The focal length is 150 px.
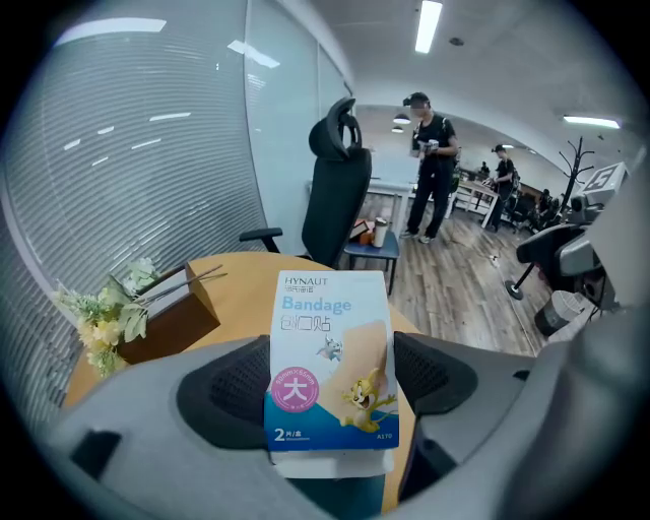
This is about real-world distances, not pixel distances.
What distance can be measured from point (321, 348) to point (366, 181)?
0.981 ft

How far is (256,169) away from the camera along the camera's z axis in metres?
0.823

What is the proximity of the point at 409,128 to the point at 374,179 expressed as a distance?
334.8 centimetres

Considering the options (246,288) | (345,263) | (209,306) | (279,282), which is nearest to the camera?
(279,282)

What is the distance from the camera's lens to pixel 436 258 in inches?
62.99

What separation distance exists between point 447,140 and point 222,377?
7.283 feet

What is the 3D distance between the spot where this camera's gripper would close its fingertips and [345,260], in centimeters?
152.3

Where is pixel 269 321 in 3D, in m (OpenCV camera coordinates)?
(-0.114, 0.118, 0.273)

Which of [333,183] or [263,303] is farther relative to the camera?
[333,183]

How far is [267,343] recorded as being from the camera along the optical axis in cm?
8.2

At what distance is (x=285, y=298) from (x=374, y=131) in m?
4.764

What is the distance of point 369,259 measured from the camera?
163.0 cm

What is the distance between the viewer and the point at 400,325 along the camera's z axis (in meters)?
0.256

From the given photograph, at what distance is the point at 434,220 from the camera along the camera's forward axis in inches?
68.55

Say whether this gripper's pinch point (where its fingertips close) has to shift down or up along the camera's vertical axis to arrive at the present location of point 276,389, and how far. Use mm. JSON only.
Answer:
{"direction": "down", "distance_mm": 24}

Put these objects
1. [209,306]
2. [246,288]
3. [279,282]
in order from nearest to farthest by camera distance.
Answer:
[279,282] < [209,306] < [246,288]

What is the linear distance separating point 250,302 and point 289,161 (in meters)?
1.228

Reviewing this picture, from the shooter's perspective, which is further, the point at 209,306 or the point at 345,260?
the point at 345,260

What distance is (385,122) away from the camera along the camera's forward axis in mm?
2978

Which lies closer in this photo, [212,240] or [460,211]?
[212,240]

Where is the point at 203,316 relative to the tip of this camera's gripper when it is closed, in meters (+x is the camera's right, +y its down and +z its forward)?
(-0.237, 0.049, 0.116)

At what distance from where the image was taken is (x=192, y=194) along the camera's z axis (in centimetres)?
51.2

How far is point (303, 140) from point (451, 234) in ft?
8.098

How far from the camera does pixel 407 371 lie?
67 mm

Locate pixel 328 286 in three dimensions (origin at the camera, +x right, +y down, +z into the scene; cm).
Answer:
(0.0, 1.8, 10.6)

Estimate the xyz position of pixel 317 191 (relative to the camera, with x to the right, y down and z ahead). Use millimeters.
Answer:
(-48, -285, 599)

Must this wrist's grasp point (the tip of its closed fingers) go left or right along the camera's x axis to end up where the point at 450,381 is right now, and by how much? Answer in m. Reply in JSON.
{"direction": "right", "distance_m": 0.037}
